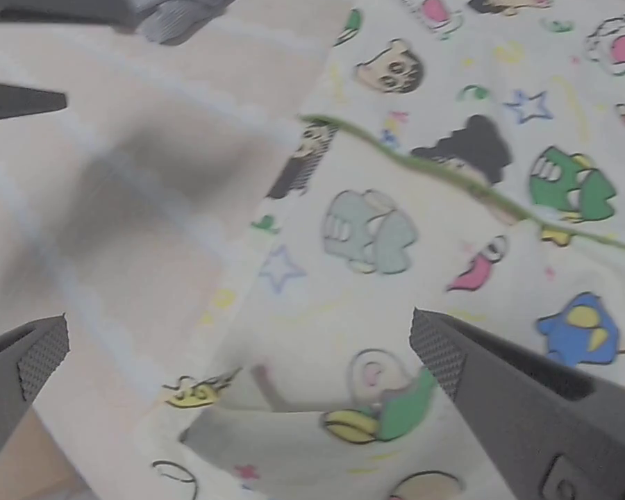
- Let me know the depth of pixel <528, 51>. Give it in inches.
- 7.6 in
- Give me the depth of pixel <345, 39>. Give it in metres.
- 0.224 m
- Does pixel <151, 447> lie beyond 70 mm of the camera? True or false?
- True
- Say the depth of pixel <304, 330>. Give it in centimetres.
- 16.9 cm
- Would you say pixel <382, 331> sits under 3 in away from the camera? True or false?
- False
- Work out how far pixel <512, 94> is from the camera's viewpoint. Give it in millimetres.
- 190 mm
